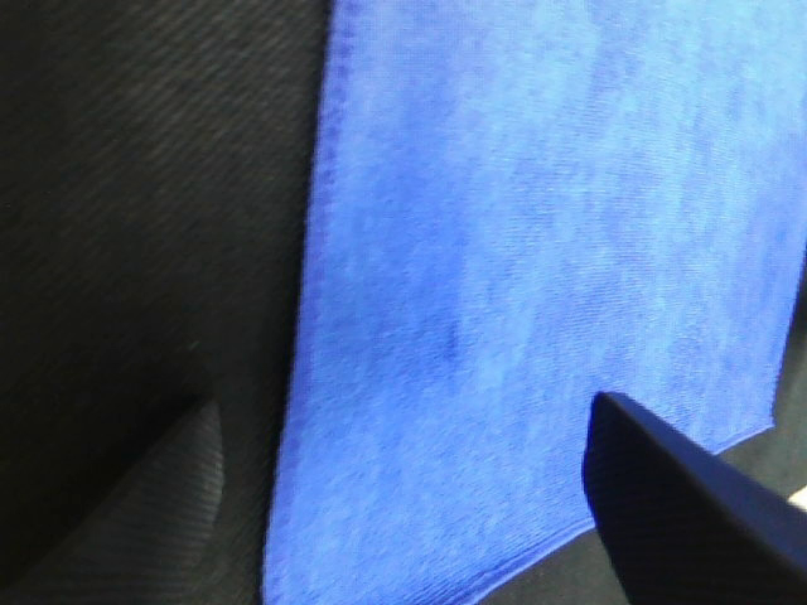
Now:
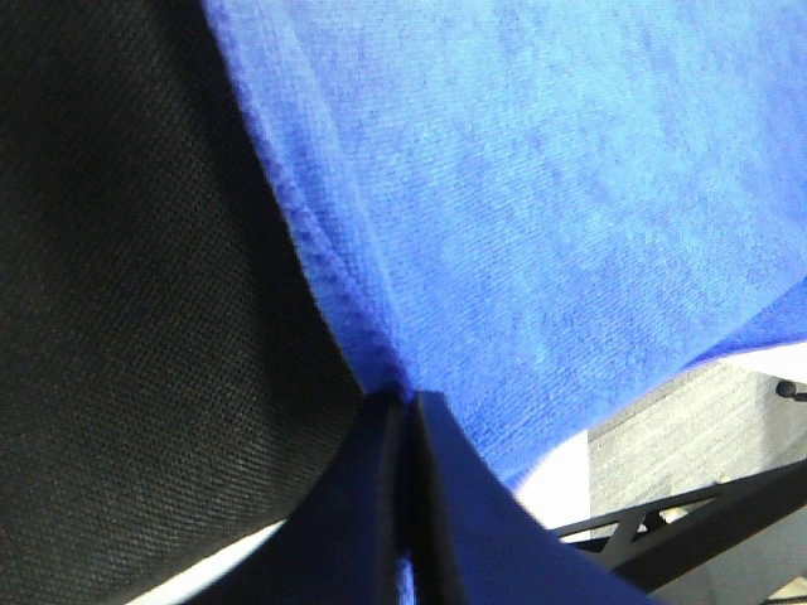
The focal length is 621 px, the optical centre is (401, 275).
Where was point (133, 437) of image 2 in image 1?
out of view
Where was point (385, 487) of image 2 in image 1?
on the gripper
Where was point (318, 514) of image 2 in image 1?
on the gripper
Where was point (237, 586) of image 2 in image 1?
on the gripper
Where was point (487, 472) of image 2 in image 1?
on the gripper
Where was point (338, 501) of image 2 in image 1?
on the gripper
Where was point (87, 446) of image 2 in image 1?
out of view
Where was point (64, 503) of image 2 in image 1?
out of view
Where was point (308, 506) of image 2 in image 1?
on the gripper
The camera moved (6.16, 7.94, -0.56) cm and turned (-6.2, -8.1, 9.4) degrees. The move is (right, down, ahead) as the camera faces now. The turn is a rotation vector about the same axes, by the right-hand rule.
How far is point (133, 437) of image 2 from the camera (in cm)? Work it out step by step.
Match in image 1: out of view, so can't triangulate
Depth by eye ≈ 15.8 cm
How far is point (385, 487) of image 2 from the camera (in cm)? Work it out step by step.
Match in image 1: it moves with the camera, so can't triangulate
Depth by eye ≈ 8.4 cm
